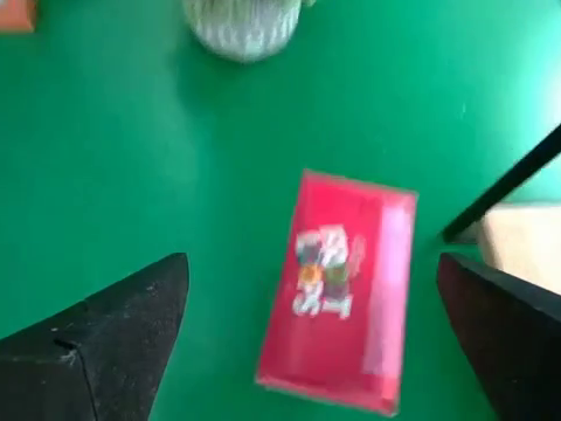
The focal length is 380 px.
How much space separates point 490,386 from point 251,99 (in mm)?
254

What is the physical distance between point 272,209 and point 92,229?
0.115m

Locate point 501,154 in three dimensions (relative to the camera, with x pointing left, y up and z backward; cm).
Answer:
(-17.0, 4.3, -28.8)

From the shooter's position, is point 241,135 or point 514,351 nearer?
point 514,351

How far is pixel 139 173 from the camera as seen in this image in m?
0.262

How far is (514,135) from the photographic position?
29.7cm

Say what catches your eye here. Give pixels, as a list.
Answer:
- box [341, 287]

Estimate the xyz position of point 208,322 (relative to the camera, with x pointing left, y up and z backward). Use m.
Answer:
(0.042, -0.065, -0.225)

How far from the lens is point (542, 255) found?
209mm

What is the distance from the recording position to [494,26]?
349mm

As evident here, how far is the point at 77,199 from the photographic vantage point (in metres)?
0.252

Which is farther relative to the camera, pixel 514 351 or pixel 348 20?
pixel 348 20

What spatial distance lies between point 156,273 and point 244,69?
252 mm

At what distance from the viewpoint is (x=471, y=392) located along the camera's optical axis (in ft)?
0.709

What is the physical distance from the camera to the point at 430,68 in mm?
321

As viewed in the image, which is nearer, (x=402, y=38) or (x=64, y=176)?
(x=64, y=176)

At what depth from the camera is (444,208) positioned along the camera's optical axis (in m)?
0.266

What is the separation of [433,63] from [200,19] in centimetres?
19.6
